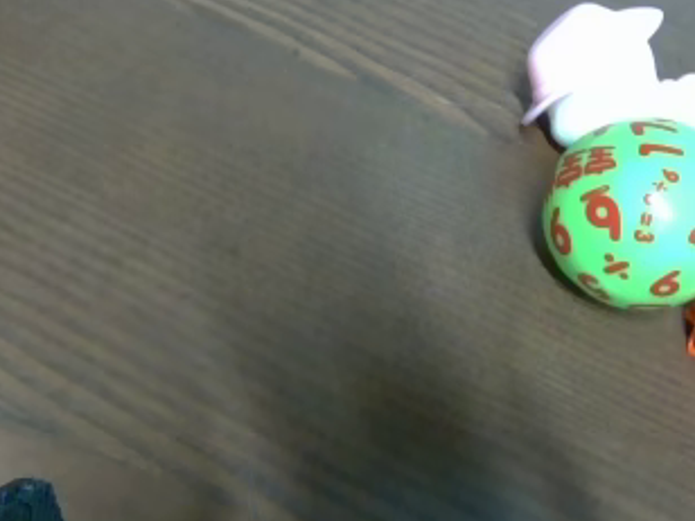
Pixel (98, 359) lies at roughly 0.219 m from the camera.
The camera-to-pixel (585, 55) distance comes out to 0.278 m.
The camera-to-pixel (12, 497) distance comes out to 0.089 m.
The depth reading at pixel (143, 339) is 0.225 m.
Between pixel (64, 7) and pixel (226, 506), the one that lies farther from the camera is pixel (64, 7).
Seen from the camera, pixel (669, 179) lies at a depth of 0.215 m.
